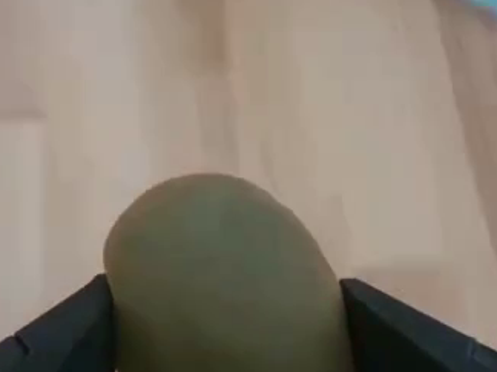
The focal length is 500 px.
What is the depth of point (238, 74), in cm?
24.5
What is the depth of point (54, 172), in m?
0.231
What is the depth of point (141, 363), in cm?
9.2
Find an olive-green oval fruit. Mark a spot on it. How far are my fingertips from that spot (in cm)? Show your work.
Where the fingertips would meet: at (238, 295), depth ~ 10.9 cm
Olive-green oval fruit: at (233, 354), depth ~ 8.5 cm
Forward = object depth - fingertip depth = 8.5 - 10.9 = -2.4 cm
Right of the fingertips ~ -0.3 cm
Down from the fingertips ~ 0.6 cm
Total distance = sqrt(forward**2 + right**2 + down**2) = sqrt((-2.4)**2 + (-0.3)**2 + 0.6**2) = 2.5 cm
